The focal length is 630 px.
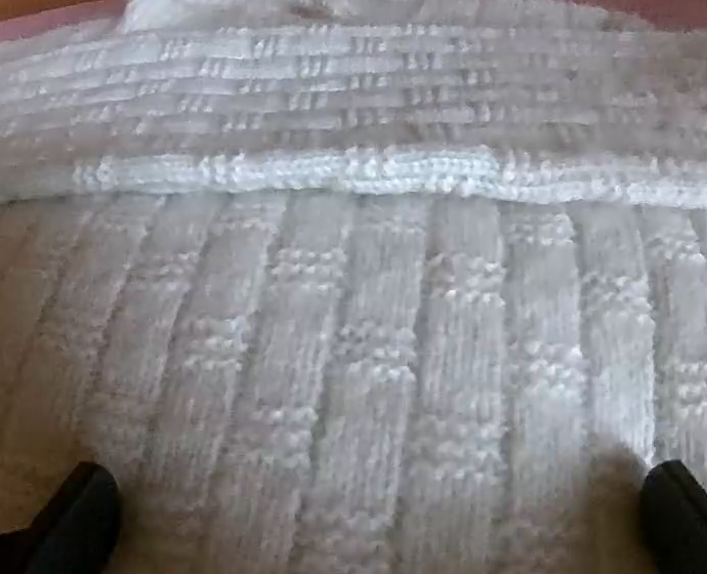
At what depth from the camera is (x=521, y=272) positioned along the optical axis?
154 mm

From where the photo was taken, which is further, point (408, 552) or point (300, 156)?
point (300, 156)

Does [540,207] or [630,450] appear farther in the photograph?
[540,207]

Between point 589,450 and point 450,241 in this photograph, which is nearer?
point 589,450

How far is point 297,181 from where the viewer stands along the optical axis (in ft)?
0.586

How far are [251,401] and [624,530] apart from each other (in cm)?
8.3

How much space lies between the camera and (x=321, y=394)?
0.136 m

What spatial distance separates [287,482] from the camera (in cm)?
12.2

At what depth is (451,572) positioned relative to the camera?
0.108 metres

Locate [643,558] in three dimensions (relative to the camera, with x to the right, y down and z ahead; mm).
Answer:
(55, 52, 104)

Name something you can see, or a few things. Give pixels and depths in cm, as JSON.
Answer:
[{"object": "white sweater", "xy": [377, 381], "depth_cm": 13.7}]

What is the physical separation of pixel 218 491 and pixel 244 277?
0.059m

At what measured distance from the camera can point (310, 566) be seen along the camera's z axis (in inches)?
4.35

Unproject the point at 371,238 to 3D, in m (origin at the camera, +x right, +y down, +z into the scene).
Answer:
(0.005, -0.013, 0.166)

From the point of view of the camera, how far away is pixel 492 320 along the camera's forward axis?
0.477ft

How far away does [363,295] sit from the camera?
0.153 m

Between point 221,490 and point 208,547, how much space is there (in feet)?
0.042

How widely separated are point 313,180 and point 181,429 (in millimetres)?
80
